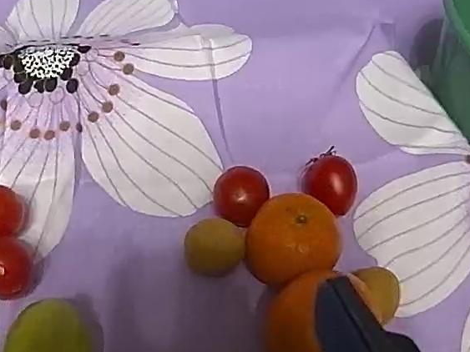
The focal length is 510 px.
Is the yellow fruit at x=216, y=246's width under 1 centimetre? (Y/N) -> N.
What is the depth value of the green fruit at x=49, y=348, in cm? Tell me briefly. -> The depth is 17.0 centimetres.
